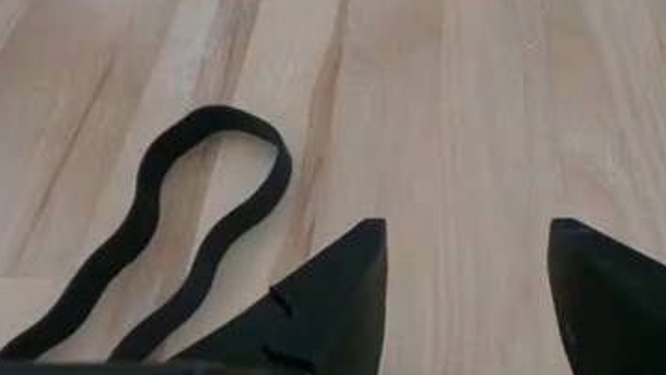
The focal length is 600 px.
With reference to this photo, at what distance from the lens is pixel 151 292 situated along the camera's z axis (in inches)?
9.09

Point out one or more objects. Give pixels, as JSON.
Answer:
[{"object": "black band", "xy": [141, 221]}]

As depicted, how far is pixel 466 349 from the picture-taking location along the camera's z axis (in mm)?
191

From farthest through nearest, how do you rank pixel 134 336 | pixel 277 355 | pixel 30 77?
pixel 30 77 → pixel 134 336 → pixel 277 355

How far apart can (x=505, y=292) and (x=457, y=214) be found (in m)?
0.034

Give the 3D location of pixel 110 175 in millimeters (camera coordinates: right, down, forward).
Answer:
(-93, -6, 266)

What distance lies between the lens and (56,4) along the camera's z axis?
1.131 ft

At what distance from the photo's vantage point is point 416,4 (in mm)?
280

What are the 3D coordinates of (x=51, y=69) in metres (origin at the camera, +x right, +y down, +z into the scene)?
(-0.139, -0.060, 0.314)

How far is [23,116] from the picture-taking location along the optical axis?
0.299 m

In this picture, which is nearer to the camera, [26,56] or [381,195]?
[381,195]

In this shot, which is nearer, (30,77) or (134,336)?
(134,336)

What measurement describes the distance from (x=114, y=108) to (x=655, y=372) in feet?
0.879

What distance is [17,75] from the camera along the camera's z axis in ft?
1.043

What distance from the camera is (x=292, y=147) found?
9.91 inches

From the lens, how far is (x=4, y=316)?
24.1 cm

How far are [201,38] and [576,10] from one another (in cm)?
18.0
